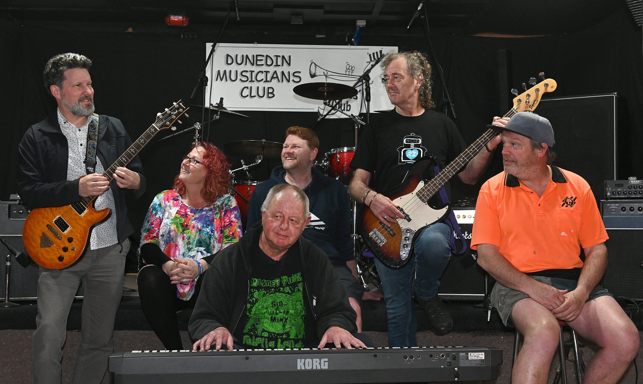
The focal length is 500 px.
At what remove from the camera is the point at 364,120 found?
5297mm

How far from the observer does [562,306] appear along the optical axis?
2.35 meters

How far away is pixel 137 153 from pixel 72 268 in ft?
2.55

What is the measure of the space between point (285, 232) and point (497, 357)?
108 centimetres

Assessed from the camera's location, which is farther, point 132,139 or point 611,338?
point 132,139

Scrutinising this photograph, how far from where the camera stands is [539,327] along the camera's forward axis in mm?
2277

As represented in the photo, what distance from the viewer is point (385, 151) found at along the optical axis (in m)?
3.36

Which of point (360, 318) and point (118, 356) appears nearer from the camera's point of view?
point (118, 356)

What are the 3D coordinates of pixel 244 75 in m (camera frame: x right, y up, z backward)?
(-0.82, 1.24, -5.30)

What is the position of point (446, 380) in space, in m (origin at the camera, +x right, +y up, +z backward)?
(0.43, -0.64, -1.70)

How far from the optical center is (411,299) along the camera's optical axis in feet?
10.1

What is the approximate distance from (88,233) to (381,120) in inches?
79.6

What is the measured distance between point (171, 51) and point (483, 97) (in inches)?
137

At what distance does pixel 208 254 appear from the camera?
3182mm

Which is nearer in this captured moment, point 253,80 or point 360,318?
point 360,318

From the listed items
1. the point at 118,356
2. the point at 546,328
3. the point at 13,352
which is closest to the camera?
the point at 118,356

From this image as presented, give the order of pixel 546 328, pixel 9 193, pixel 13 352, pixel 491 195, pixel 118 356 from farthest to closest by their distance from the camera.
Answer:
pixel 9 193 → pixel 13 352 → pixel 491 195 → pixel 546 328 → pixel 118 356

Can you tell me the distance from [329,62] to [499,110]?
1877 mm

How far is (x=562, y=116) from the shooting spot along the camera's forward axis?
4.14 m

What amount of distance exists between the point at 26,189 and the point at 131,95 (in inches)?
108

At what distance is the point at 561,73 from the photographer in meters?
5.40

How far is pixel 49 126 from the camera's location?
3033mm

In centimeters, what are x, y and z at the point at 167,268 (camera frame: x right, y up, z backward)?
(-91, -45, -294)
